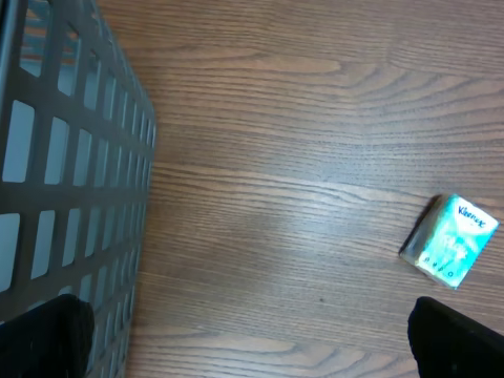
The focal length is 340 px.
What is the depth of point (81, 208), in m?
0.15
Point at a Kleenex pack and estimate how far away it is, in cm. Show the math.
Position in the image: (450, 236)
Opposite edges: (427, 273), (472, 204)
Size in pixels = sqrt((472 - 427)**2 + (273 - 204)**2) = 82 px
True size ~ 7.5 cm
Distance = focal length * true size / size in pixels = 340 * 7.5 / 82 = 31.1 cm
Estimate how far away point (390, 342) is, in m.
0.33
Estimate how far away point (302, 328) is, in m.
0.34
